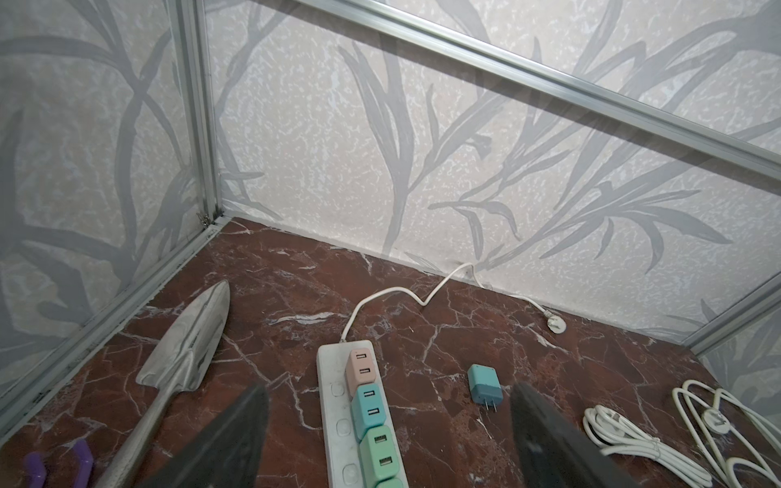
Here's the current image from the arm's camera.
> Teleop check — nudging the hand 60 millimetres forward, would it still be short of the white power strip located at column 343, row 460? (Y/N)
Y
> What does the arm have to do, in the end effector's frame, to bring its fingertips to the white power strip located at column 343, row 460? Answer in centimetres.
left: 4.9 centimetres; down: 23.7 centimetres; forward: 10.0 centimetres
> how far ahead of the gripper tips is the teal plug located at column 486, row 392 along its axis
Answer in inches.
8.1 inches
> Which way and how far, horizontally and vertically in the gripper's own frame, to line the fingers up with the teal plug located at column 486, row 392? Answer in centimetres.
right: 14.5 centimetres; down: 28.0 centimetres
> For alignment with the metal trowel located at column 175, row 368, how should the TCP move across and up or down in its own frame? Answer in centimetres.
left: 25.3 centimetres; down: 18.4 centimetres
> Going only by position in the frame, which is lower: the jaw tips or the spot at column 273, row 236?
the jaw tips
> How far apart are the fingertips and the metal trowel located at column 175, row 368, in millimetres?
353 millimetres
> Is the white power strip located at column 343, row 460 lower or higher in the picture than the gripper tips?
lower
